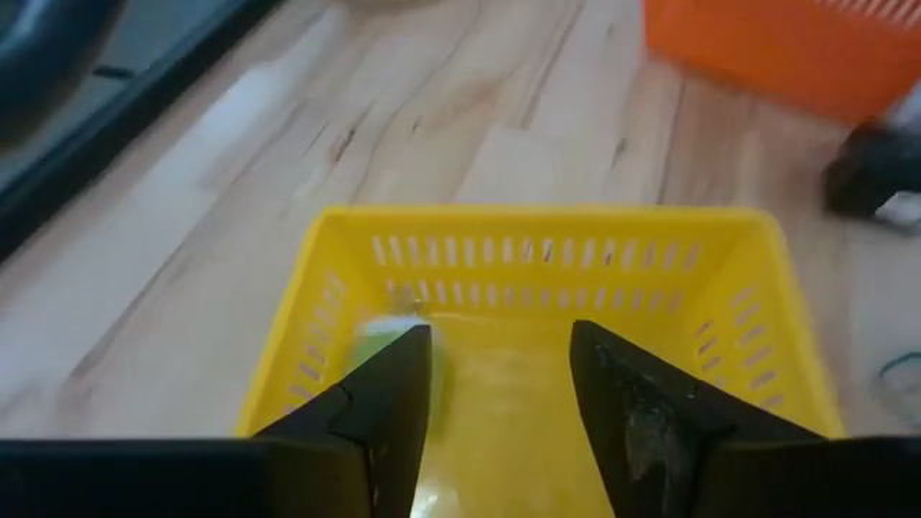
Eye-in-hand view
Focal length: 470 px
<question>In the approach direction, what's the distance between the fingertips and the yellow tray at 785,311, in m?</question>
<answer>0.019</answer>
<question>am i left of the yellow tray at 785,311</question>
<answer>Yep</answer>
